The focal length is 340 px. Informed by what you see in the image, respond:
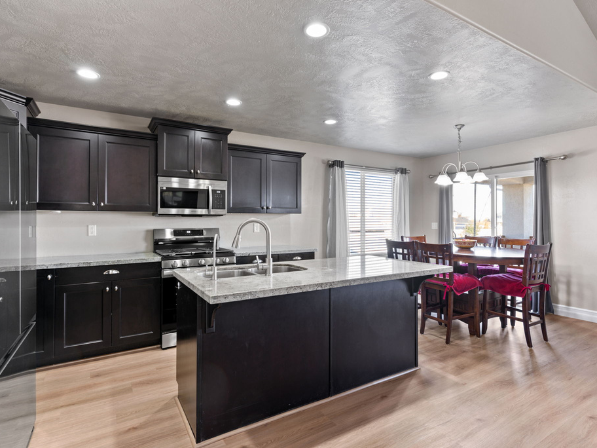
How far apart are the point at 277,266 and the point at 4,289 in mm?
1605

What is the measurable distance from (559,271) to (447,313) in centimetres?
222

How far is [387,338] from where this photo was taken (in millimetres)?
2621

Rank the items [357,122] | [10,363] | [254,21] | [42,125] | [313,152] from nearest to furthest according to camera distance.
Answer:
[10,363] < [254,21] < [42,125] < [357,122] < [313,152]

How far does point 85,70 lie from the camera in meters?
2.60

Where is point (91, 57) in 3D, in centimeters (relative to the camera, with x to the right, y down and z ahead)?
(-146, -117, 241)

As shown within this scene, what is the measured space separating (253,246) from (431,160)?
375 cm

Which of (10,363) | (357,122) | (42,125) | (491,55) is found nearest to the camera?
(10,363)

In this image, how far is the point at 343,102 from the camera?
3332mm

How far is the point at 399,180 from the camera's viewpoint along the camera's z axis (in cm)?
598

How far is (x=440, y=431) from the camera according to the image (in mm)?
2013

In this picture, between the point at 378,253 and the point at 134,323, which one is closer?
the point at 134,323

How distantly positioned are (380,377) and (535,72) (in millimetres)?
2612

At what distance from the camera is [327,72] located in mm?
2645

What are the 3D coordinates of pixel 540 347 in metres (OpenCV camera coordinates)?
(2.36, 1.20, 3.30)

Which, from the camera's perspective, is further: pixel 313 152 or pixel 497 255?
pixel 313 152

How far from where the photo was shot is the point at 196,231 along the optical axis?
4.14 metres

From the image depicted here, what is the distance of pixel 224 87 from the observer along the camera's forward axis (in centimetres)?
296

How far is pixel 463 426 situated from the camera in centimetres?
206

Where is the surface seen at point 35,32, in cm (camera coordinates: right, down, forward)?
(-160, -116, 207)

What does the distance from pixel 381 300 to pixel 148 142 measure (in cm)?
285

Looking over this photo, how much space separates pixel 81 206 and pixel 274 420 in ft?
8.86

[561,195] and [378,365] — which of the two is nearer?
[378,365]
